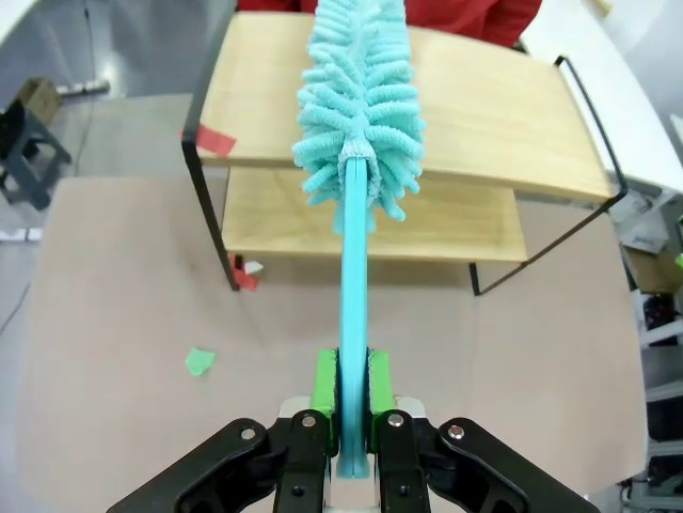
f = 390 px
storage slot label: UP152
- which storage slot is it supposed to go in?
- slot UP152
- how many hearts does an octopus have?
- three hearts
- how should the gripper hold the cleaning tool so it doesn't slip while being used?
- firmly, by the handle
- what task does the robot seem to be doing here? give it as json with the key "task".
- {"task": "dusting a shelf"}
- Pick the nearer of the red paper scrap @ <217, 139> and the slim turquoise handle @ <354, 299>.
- The slim turquoise handle.
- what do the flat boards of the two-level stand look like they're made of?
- they look like light-coloured wood.
